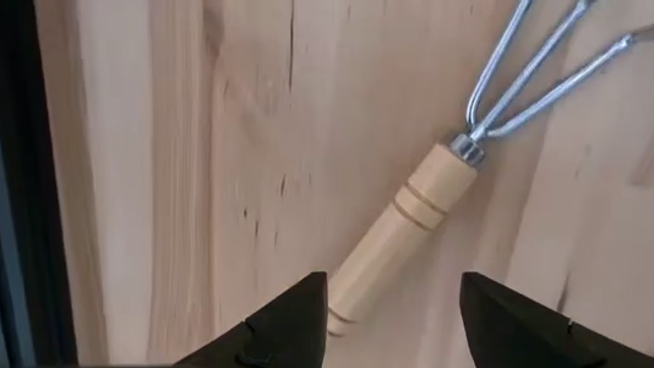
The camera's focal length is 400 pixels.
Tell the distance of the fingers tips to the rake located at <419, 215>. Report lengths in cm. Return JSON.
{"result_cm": 2.9}
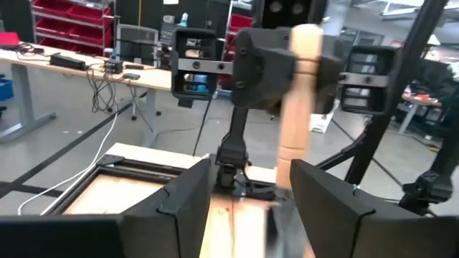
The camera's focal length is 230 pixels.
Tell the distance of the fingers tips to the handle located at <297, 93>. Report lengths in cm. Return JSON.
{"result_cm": 5.2}
